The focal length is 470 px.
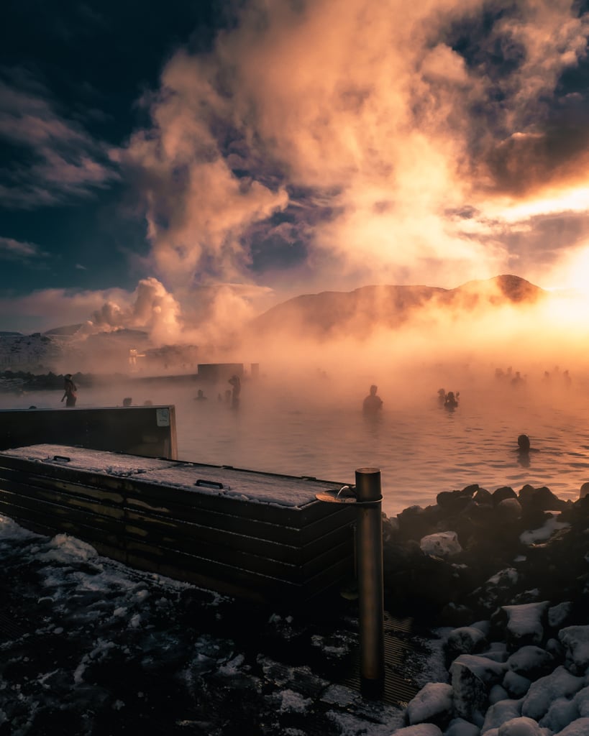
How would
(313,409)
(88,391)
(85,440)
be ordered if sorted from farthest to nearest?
1. (88,391)
2. (313,409)
3. (85,440)

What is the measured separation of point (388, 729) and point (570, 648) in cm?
133

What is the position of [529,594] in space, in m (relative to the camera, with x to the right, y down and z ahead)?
(2.09, 2.01, 4.20)

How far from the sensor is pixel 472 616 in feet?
14.1

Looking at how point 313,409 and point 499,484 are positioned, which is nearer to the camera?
point 499,484

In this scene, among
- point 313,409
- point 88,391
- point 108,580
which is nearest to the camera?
point 108,580

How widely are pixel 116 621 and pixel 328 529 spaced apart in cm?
215

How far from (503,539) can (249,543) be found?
3.24 m

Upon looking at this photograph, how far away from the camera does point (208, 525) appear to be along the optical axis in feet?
15.2

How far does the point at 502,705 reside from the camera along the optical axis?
2934 millimetres

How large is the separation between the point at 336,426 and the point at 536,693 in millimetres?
20331

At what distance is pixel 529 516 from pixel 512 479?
21.4 ft

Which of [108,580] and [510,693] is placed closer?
[510,693]

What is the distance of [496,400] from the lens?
35.8 m

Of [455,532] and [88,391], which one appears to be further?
[88,391]

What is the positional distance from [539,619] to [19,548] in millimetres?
6162

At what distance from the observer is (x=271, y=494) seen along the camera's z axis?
14.9 ft

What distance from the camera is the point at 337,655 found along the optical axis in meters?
3.79

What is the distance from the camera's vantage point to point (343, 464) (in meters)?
14.3

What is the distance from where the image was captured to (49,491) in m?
6.46

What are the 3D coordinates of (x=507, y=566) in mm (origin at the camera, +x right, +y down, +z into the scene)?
(2231, 2084, 4945)

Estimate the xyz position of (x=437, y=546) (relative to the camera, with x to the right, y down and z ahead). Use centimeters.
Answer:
(170, 213, 561)

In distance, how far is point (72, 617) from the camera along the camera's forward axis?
4484 mm
